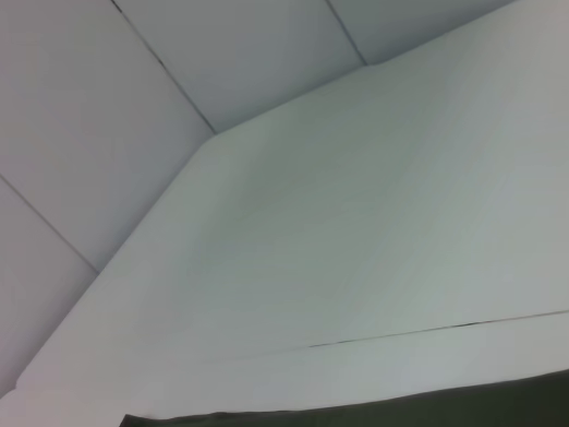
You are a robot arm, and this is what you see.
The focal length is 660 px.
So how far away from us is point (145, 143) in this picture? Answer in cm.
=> approx. 119.7cm
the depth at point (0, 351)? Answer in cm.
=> approx. 95.7cm
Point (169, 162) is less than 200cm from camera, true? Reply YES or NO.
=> YES
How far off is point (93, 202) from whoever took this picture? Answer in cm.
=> approx. 110.6cm
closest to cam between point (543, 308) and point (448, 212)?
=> point (543, 308)
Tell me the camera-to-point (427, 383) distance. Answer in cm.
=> approx. 44.2cm
